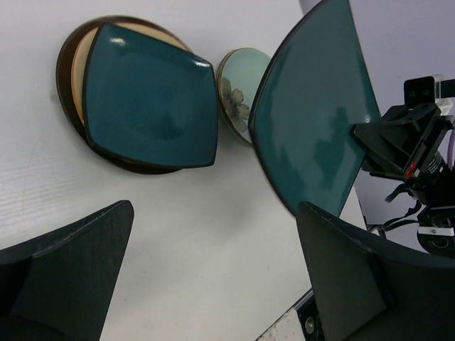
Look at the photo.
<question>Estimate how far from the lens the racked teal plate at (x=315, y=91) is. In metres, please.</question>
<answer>0.248 metres.</answer>
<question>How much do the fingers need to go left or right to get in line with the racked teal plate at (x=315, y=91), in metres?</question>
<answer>Right: 0.086 metres.</answer>
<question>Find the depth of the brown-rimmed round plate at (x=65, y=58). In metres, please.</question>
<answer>0.311 metres.</answer>
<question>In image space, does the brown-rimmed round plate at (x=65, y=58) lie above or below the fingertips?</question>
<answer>Above.</answer>
